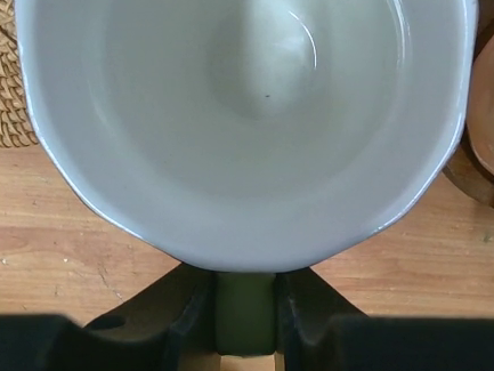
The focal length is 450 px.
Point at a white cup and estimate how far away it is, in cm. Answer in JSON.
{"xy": [245, 80], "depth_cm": 11.0}
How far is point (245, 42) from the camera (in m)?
0.109
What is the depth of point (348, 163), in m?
0.093
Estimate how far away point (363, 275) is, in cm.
21.9
